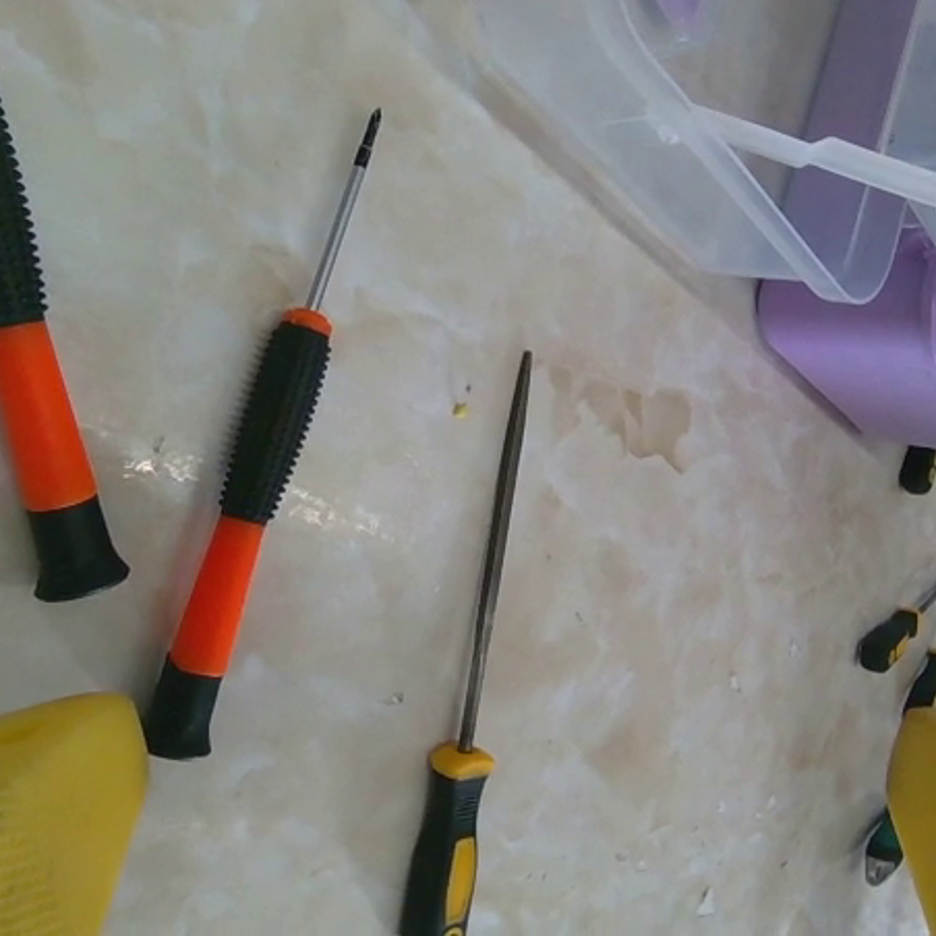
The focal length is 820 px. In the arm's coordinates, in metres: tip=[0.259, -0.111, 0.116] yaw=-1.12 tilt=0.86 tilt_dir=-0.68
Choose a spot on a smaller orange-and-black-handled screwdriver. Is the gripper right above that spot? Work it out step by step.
Smaller orange-and-black-handled screwdriver: at (247, 502)
Going straight down, the gripper lands at: (152, 569)
Offset right in the image: about 0.015 m
Offset up in the image: about 0.013 m
Image right, in the arm's axes = (cos(yaw), sin(yaw)) = (cos(-1.12), sin(-1.12)) = (0.436, -0.900)
Image up, in the arm's axes = (-sin(yaw), cos(yaw)) = (0.900, 0.436)
Move = offset right * image right + offset up * image up = 0.015 * (0.436, -0.900) + 0.013 * (0.900, 0.436) = (0.018, -0.008) m
Goal = tip + move = (0.259, -0.111) + (0.018, -0.008) = (0.277, -0.119) m
Distance to move = sqrt(0.018^2 + (-0.008)^2) = 0.01970 m
Lined up (within 0.02 m)? 0.01970 < 0.02, so yes
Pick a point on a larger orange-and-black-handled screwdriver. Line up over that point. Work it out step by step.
Larger orange-and-black-handled screwdriver: at (9, 293)
Going straight down, the gripper lands at: (152, 569)
Offset right in the image: about -0.026 m
Offset up in the image: about 0.054 m
Image right, in the arm's axes = (cos(yaw), sin(yaw)) = (cos(-1.12), sin(-1.12)) = (0.436, -0.900)
Image up, in the arm's axes = (-sin(yaw), cos(yaw)) = (0.900, 0.436)
Move = offset right * image right + offset up * image up = -0.026 * (0.436, -0.900) + 0.054 * (0.900, 0.436) = (0.037, 0.047) m
Goal = tip + move = (0.259, -0.111) + (0.037, 0.047) = (0.296, -0.064) m
Distance to move = sqrt(0.037^2 + 0.047^2) = 0.060 m
Lined up already (within 0.02 m)? 0.060 >= 0.02, so no
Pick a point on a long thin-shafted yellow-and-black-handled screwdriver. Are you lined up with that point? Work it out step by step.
Long thin-shafted yellow-and-black-handled screwdriver: at (483, 624)
Going straight down, the gripper lands at: (152, 569)
Offset right in the image: about 0.089 m
Offset up in the image: about -0.033 m
Image right, in the arm's axes = (cos(yaw), sin(yaw)) = (cos(-1.12), sin(-1.12)) = (0.436, -0.900)
Image up, in the arm's axes = (-sin(yaw), cos(yaw)) = (0.900, 0.436)
Move = offset right * image right + offset up * image up = 0.089 * (0.436, -0.900) + (-0.033) * (0.900, 0.436) = (0.009, -0.094) m
Goal = tip + move = (0.259, -0.111) + (0.009, -0.094) = (0.268, -0.205) m
Distance to move = sqrt(0.009^2 + (-0.094)^2) = 0.094 m
Lined up (within 0.02 m)? 0.094 >= 0.02, so no
